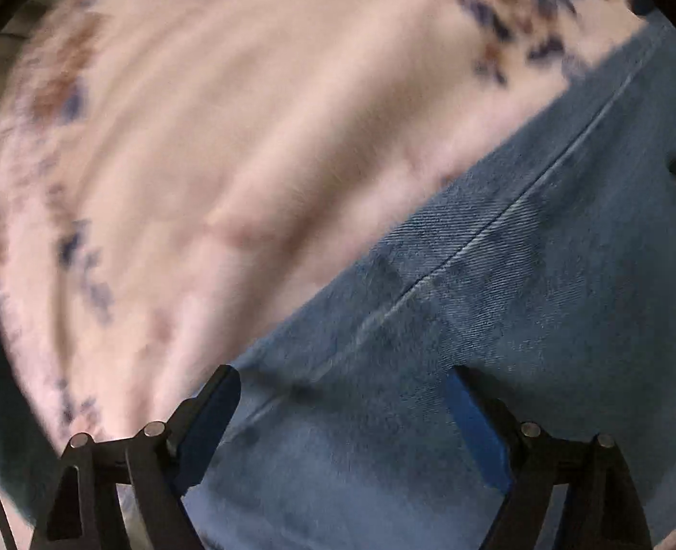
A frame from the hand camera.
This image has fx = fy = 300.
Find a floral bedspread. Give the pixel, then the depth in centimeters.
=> (223,151), 12.2 cm
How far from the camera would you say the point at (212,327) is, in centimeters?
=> 13.3 cm
